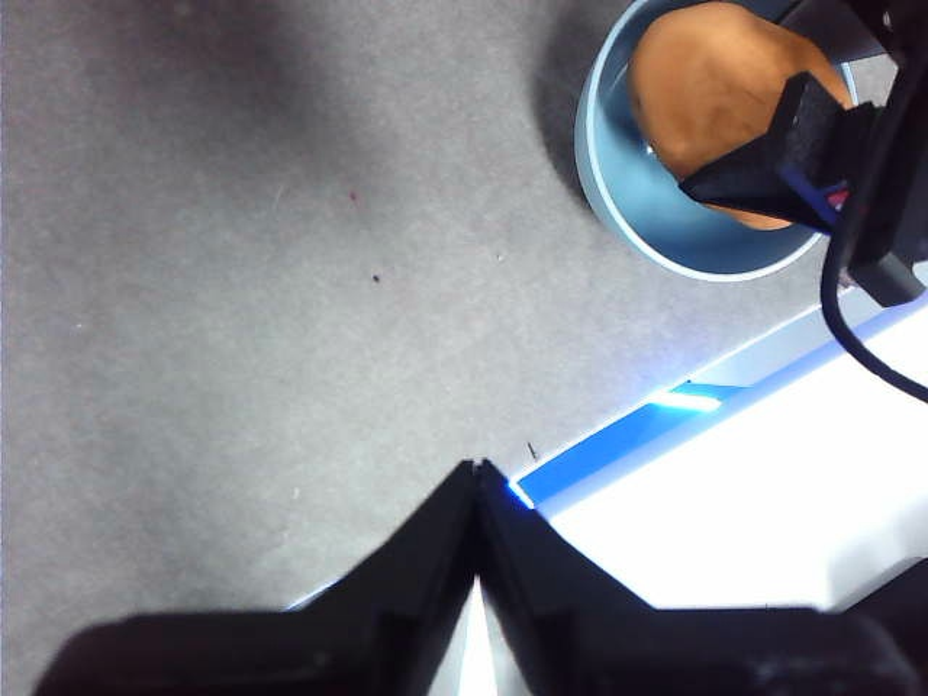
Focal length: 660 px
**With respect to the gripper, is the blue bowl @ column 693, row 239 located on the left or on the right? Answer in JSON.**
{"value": "right"}

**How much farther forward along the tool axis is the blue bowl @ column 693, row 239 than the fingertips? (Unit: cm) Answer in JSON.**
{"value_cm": 19.1}

